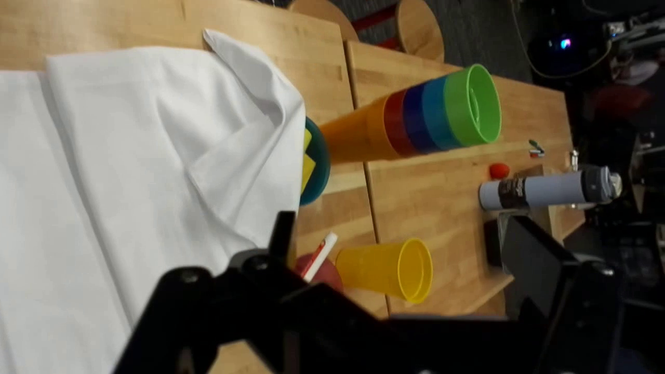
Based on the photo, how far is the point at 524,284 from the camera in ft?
0.472

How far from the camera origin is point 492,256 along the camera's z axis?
3.067 feet

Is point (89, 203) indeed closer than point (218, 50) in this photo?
Yes

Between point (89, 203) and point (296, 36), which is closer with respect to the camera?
point (89, 203)

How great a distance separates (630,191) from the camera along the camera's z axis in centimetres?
346.1

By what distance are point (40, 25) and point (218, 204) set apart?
0.230 meters

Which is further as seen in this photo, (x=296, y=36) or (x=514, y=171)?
(x=514, y=171)

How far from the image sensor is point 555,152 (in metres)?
1.470

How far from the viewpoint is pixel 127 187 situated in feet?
1.267

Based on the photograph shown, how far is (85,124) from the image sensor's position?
36.7 centimetres

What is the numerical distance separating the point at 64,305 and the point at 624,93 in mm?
4600

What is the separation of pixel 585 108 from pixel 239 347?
449.3cm

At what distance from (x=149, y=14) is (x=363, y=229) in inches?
16.68

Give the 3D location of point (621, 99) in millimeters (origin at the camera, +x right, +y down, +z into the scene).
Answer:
(2785, -851, 3681)

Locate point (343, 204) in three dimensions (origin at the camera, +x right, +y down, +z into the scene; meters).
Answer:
(0.016, 0.028, 0.610)

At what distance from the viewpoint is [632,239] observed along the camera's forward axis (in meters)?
3.658

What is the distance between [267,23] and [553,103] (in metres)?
1.385

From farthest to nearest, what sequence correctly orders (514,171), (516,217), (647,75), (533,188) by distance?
(647,75)
(514,171)
(533,188)
(516,217)

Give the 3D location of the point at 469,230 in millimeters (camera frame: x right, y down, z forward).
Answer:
(323, 101, 897)

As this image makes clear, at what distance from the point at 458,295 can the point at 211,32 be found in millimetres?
698

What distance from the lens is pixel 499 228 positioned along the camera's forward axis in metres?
0.926

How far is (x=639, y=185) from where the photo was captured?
137.27 inches

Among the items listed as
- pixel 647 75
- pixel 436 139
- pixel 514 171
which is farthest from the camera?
pixel 647 75
